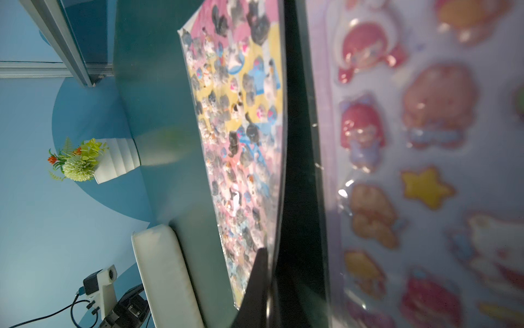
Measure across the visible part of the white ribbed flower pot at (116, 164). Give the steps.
True size ≈ 11.2 cm
Edge pixels: (115, 138), (117, 176)
Size in the image = √((117 − 115)² + (176 − 138)²) = 38 px
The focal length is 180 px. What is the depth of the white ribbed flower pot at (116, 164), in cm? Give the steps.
Depth = focal length × true size ÷ size in the image = 180 × 11.2 ÷ 38 = 53.1 cm
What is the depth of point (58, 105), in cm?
57.4
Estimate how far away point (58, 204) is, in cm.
60.0
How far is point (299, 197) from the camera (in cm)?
7.8
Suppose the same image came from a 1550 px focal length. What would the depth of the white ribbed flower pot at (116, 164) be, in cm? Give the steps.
Depth = focal length × true size ÷ size in the image = 1550 × 11.2 ÷ 38 = 456.8 cm
